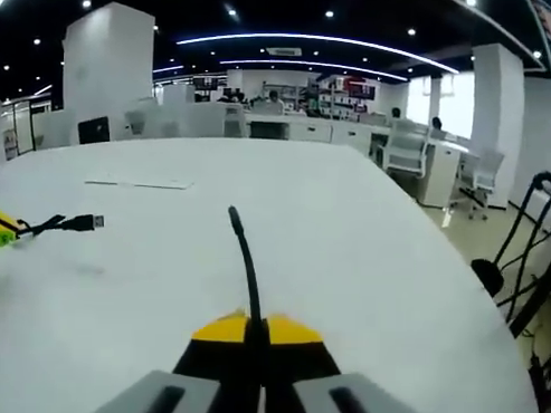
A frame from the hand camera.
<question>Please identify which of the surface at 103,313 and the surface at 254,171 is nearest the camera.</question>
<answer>The nearer one is the surface at 103,313.</answer>
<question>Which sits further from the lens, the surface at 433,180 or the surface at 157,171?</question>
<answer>I think the surface at 433,180.</answer>
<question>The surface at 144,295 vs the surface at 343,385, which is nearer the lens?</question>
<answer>Looks like the surface at 343,385.</answer>
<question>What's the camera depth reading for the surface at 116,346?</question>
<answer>Maybe 12.3 cm.</answer>
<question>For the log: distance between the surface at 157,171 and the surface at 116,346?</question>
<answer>About 46.5 cm.</answer>
